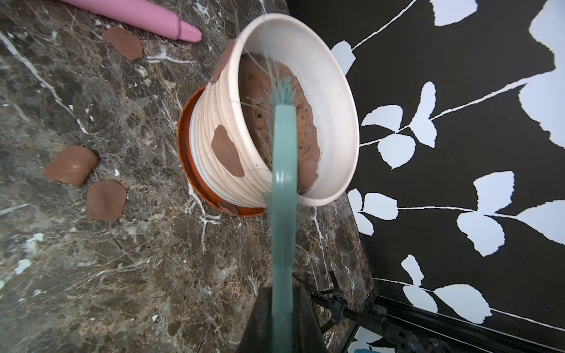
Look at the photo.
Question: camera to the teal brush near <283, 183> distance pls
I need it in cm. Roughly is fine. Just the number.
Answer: 7

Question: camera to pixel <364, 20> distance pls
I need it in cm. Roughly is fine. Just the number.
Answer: 42

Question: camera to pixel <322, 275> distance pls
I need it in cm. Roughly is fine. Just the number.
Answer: 46

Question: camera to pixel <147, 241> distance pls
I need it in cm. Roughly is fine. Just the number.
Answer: 26

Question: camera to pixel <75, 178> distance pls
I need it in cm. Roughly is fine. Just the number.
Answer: 22

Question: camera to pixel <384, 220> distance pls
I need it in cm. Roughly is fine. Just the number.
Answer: 54

